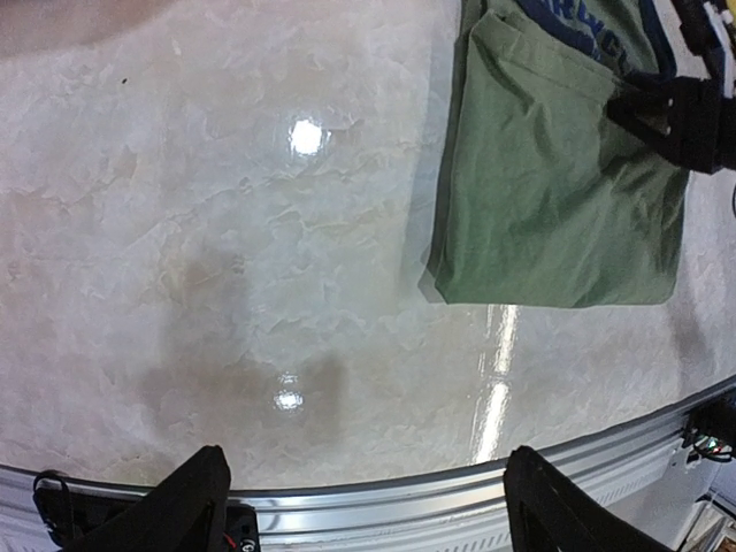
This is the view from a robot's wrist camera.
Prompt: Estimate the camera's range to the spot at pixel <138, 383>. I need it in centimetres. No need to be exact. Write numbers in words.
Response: twenty-three centimetres

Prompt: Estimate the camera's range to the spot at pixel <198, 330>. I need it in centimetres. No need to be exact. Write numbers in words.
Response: twenty-three centimetres

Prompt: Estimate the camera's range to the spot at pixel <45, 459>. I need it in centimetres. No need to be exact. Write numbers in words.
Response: twenty-two centimetres

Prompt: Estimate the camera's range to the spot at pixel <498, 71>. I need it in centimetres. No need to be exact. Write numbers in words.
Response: twenty-three centimetres

